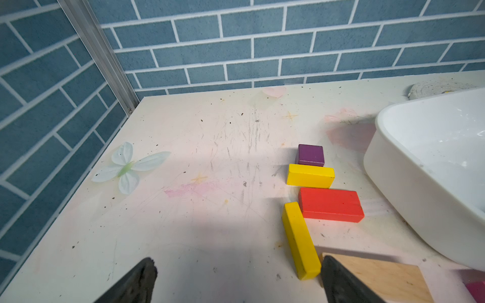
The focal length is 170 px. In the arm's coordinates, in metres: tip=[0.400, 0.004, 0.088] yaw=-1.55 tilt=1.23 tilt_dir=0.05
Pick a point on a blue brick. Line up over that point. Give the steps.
Blue brick: at (39, 165)
Where the gripper would land: (243, 286)
Error right in the picture ≈ -0.312 m
Error up in the picture ≈ 0.149 m
Picture right, in the arm's axes = (cos(yaw), sin(yaw)) = (cos(-1.55), sin(-1.55)) = (0.021, -1.000)
Picture up, in the arm's axes = (-sin(yaw), cos(yaw)) = (1.000, 0.021)
Move = error right × picture right + error up × picture up = -0.312 × (0.021, -1.000) + 0.149 × (1.000, 0.021) = (0.142, 0.315) m
Target = tip + move = (0.400, 0.004) + (0.142, 0.315) = (0.542, 0.319) m
Distance to move = √(0.142² + 0.315²) = 0.346 m
Lined up before the move (within 0.02 m)? 0.346 ≥ 0.02, so no
